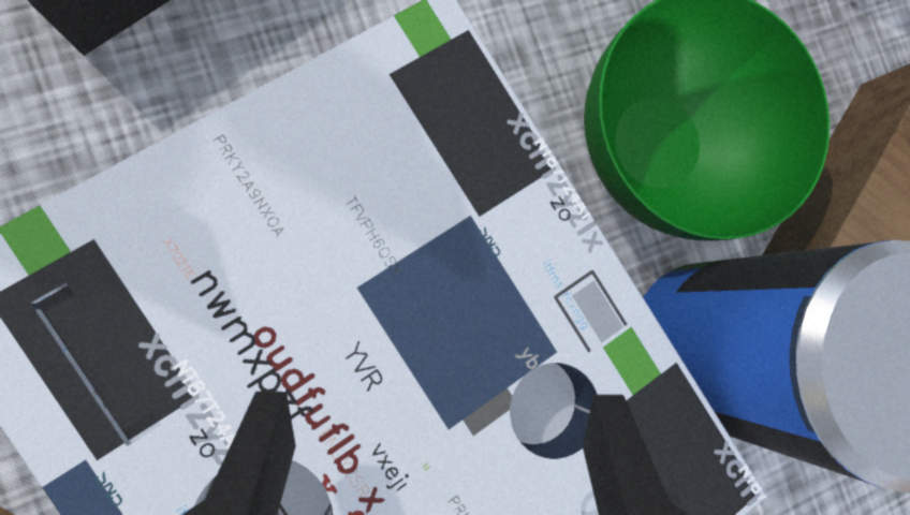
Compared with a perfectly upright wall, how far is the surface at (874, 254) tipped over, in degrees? Roughly 46 deg
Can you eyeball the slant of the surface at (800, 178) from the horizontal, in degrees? Roughly 85 deg
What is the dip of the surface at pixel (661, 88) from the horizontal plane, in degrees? Roughly 33 deg
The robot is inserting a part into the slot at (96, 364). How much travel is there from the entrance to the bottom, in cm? Roughly 0.3cm
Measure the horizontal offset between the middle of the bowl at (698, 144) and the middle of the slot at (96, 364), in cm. Roughly 23.4cm
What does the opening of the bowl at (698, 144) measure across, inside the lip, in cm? Roughly 9.9cm
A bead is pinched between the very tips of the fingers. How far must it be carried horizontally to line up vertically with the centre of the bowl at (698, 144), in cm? Roughly 16.1cm
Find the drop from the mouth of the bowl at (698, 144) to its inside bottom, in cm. Roughly 4.7cm
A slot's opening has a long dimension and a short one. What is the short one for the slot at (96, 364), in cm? Roughly 1.1cm
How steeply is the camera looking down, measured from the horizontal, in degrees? Roughly 78 deg
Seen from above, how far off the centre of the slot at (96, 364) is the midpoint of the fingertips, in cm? Roughly 9.5cm
